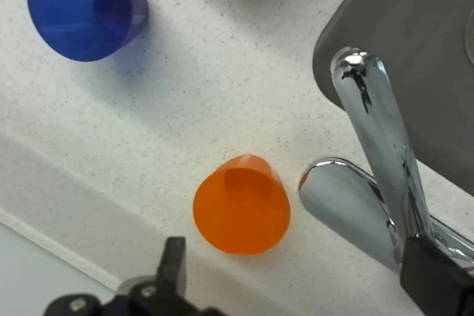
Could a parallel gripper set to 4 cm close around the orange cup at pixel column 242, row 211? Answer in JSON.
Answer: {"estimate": false}
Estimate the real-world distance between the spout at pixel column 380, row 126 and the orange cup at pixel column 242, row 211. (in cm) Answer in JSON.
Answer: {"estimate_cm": 17.5}
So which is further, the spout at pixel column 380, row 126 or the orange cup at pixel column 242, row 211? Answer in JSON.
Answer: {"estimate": "orange cup"}
